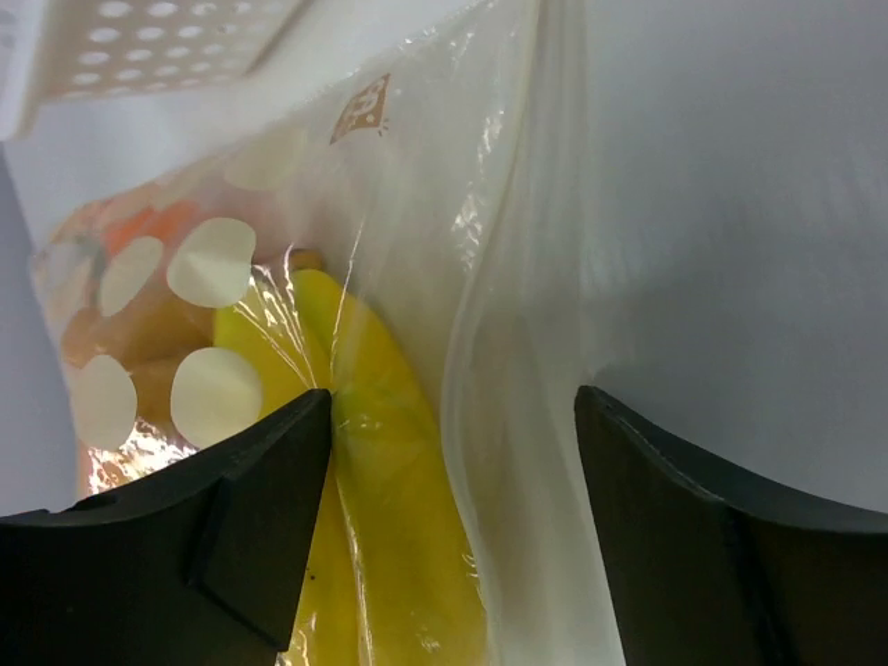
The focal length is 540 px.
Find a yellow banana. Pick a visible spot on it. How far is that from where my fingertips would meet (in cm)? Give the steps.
Where the fingertips would meet: pixel (454, 403), depth ≈ 14.9 cm
Yellow banana: pixel (418, 590), depth ≈ 13.1 cm
Ahead = object depth - fingertip depth = 13.1 - 14.9 = -1.8 cm
Right of the fingertips ≈ -0.9 cm
Down from the fingertips ≈ 4.3 cm
Total distance = sqrt(ahead^2 + right^2 + down^2) = sqrt((-1.8)^2 + (-0.9)^2 + 4.3^2) = 4.7 cm
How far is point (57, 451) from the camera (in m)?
0.580
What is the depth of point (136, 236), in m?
0.176
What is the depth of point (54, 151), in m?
0.421
